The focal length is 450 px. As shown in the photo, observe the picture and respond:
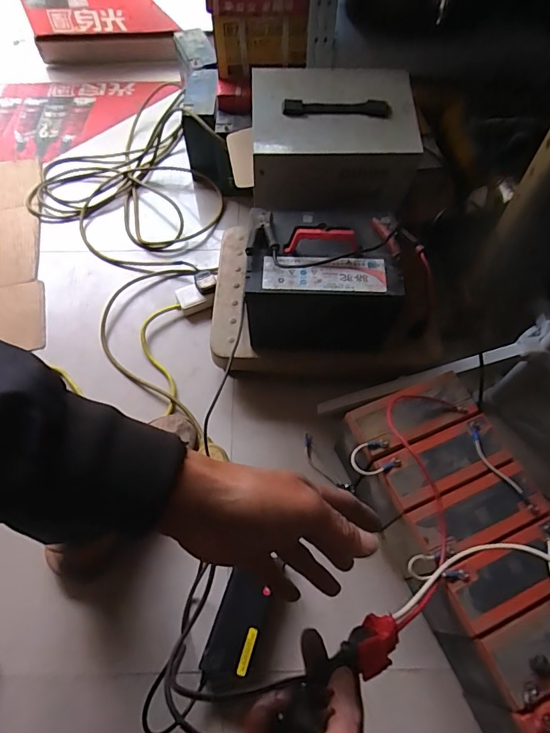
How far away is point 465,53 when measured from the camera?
32.90 inches

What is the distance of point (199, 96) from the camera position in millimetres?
1022

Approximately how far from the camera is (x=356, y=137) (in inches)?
27.44

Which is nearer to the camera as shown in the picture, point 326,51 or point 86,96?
point 326,51

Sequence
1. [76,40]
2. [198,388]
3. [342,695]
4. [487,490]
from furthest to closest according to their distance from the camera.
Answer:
[76,40]
[198,388]
[487,490]
[342,695]

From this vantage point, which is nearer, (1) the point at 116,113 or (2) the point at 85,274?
(2) the point at 85,274

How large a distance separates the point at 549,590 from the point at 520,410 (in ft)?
1.116

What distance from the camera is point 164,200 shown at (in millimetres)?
1068

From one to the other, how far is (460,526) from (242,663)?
1.111 ft

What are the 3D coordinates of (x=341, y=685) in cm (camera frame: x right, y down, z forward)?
(4.6, 22.1, 31.0)

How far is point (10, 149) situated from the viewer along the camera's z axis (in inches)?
44.89

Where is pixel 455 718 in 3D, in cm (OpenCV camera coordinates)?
(24.4, 47.8, 60.8)

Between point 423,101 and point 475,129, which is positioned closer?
point 475,129

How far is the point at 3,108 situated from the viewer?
1.200 metres

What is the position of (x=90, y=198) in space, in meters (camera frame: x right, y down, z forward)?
(-0.435, -0.397, 1.064)

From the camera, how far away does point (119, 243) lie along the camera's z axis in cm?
101.4

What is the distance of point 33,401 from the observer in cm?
23.9

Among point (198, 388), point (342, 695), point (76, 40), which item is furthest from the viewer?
point (76, 40)

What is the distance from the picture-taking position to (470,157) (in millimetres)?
765

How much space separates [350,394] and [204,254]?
46.1 cm

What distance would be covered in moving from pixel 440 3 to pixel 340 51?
18.1 cm

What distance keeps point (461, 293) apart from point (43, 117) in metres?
1.153

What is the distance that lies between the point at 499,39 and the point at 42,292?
1.001 meters
